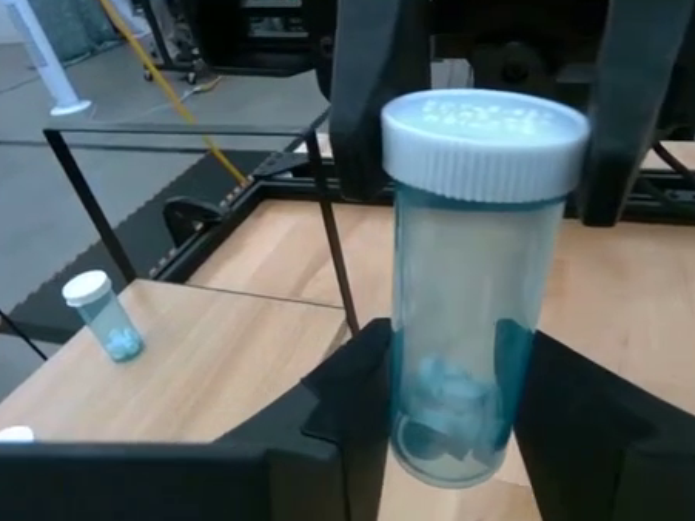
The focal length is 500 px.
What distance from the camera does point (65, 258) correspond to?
2.262 m

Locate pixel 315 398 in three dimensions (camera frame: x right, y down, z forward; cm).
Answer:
(-0.4, 1.9, 7.1)

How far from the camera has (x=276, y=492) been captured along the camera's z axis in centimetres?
3.8

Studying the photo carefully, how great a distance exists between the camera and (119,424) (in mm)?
310

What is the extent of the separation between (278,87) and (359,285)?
349.4 cm

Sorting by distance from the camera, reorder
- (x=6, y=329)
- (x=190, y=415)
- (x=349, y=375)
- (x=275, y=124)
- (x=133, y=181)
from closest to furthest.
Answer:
1. (x=349, y=375)
2. (x=190, y=415)
3. (x=6, y=329)
4. (x=133, y=181)
5. (x=275, y=124)

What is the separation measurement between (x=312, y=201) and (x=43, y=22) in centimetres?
467.4

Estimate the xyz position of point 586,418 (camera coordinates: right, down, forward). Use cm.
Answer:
(3.3, 2.2, 6.5)

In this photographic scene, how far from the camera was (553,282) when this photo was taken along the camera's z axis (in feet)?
1.309

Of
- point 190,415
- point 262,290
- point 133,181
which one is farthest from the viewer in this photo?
point 133,181

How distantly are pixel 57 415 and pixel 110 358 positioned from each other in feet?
0.155

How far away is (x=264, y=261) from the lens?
0.499 metres

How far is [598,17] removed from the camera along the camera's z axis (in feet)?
0.377

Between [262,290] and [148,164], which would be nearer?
[262,290]

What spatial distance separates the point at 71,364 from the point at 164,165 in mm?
2704

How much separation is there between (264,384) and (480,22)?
248 millimetres

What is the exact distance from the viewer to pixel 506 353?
0.073 metres

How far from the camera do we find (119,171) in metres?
2.891

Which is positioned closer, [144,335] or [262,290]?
[144,335]

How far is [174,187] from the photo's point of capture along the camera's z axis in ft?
8.642

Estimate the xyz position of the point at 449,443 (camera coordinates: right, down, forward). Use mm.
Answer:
(17, 30, 79)

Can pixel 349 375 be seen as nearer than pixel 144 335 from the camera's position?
Yes

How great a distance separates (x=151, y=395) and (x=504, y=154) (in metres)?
0.320
